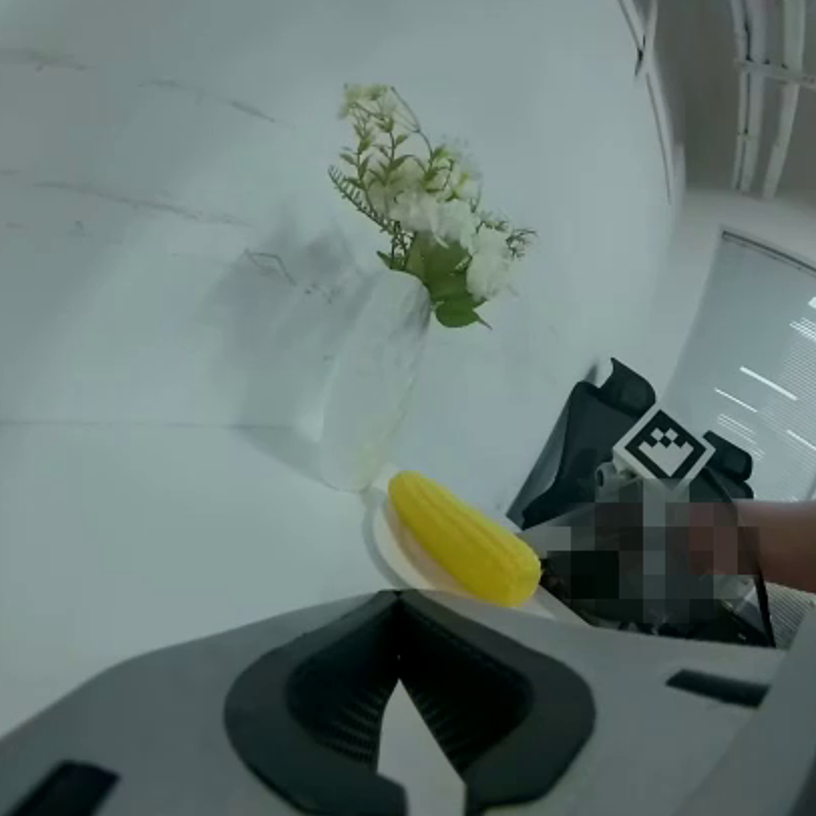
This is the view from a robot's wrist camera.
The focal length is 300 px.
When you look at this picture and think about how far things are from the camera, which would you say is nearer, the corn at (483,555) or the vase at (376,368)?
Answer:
Weighing the corn at (483,555) against the vase at (376,368) for camera distance, the nearer is the corn.
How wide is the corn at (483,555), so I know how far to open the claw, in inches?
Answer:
The estimated width of the corn at (483,555) is 2.1in.
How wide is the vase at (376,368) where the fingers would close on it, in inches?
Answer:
The vase at (376,368) is approximately 2.8in in width.
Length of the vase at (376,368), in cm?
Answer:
The longest measurement of the vase at (376,368) is around 20.2cm.
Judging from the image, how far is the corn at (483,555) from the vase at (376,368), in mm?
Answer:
The distance separating the corn at (483,555) and the vase at (376,368) is roughly 170mm.
